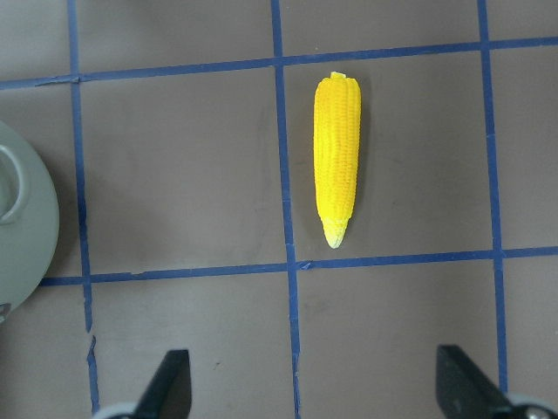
Verify: width of the corn > 9.8 cm? Return JSON.
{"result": false}
Compute the real length of the corn. Report lengths in centimetres. Return JSON.
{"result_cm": 18.6}
From where this photo was taken, how far away is the corn in centimetres? Return JSON.
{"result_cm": 41.8}
